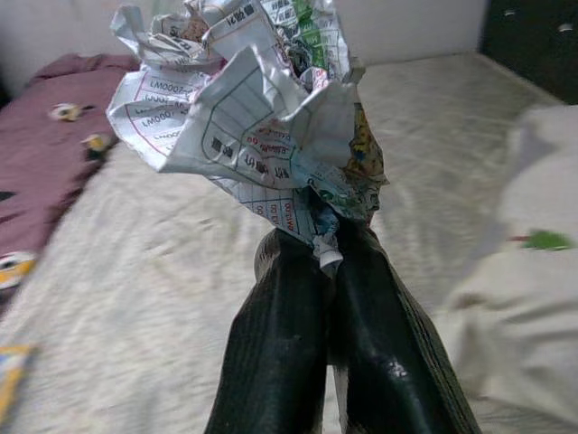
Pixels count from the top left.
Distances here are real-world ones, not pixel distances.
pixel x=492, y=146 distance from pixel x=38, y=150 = 115.9 cm
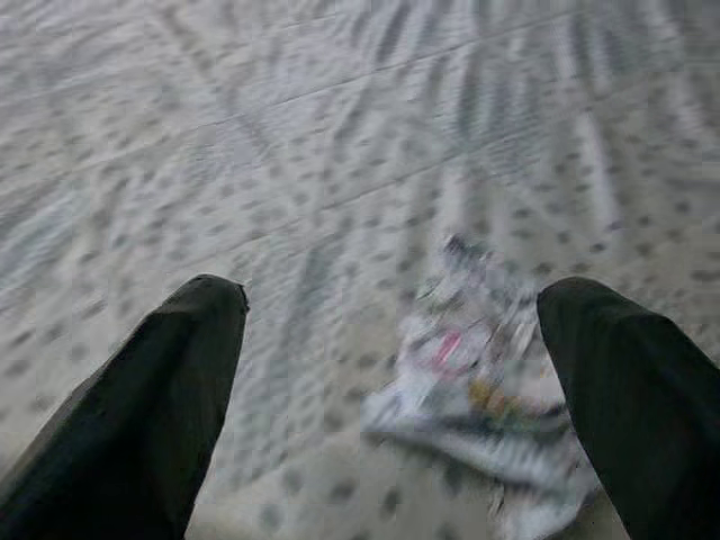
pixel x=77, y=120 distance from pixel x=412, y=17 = 25.4 cm
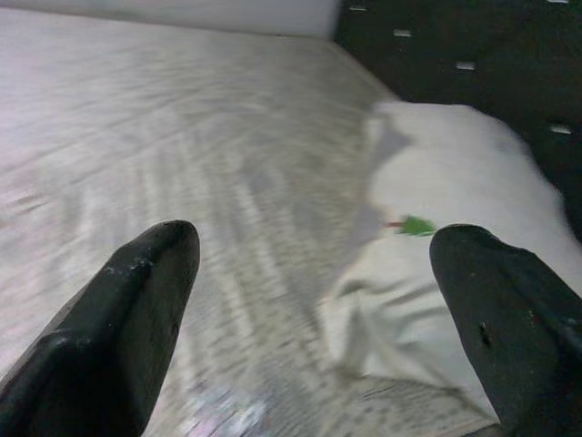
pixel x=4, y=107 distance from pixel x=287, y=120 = 55.7 cm
